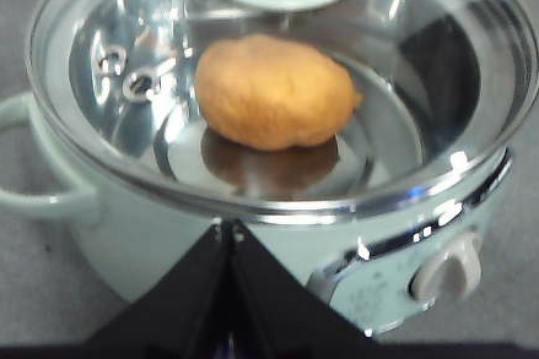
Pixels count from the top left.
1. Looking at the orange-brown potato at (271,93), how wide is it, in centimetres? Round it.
Approx. 6 centimetres
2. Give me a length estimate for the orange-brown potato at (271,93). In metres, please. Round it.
Approx. 0.09 metres
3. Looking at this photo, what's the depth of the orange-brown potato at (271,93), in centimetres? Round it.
Approx. 29 centimetres
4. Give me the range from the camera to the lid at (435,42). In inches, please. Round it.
Approx. 13 inches
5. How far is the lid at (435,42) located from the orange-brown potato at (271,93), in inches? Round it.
Approx. 4 inches
